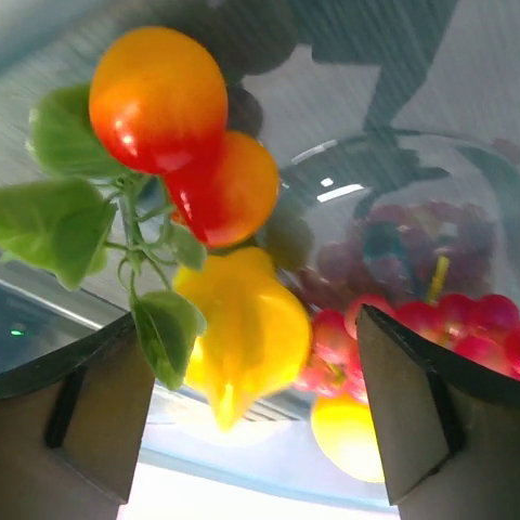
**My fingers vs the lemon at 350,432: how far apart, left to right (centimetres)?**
Approximately 4.6 centimetres right.

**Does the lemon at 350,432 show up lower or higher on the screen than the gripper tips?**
In the 2D image, the lemon at 350,432 appears lower than the gripper tips.

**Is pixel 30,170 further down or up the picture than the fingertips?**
In the picture, pixel 30,170 appears further up.

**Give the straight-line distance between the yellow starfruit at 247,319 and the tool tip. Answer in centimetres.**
The gap is 0.8 centimetres.

